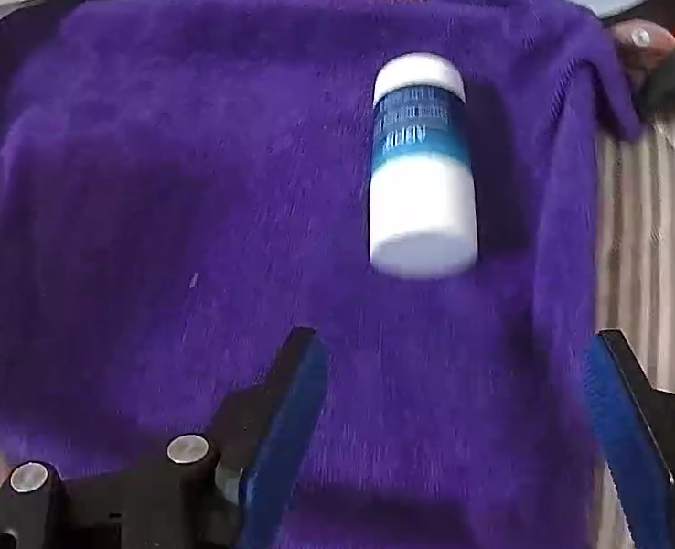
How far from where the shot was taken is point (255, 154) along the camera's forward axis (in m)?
0.237

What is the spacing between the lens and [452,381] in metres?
0.183

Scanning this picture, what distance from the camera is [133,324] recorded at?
0.706 feet

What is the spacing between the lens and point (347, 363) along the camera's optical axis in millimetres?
193

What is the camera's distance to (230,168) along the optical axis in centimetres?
23.6

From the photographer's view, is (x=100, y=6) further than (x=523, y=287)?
Yes

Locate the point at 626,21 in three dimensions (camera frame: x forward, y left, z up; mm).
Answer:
(199, -121, 107)

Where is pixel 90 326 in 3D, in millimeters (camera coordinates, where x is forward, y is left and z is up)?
(218, 104, -24)

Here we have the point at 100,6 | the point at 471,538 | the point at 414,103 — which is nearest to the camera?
the point at 471,538

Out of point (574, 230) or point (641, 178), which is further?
point (641, 178)

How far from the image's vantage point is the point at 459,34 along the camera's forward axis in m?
0.210

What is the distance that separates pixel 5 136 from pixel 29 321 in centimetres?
12.0

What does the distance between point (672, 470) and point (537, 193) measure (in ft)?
0.492

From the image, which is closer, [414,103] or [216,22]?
[414,103]

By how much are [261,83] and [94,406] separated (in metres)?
0.159

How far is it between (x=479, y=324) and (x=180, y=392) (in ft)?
0.363

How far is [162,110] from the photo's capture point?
25.9 cm

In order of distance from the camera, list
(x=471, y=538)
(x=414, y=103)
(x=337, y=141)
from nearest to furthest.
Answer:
(x=471, y=538) → (x=414, y=103) → (x=337, y=141)

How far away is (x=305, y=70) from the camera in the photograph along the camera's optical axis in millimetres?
244

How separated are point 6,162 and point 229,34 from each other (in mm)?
145

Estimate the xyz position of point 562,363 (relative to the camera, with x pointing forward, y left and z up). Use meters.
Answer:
(0.152, -0.064, -0.027)

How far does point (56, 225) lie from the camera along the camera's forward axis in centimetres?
24.3

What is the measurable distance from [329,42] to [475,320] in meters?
0.136
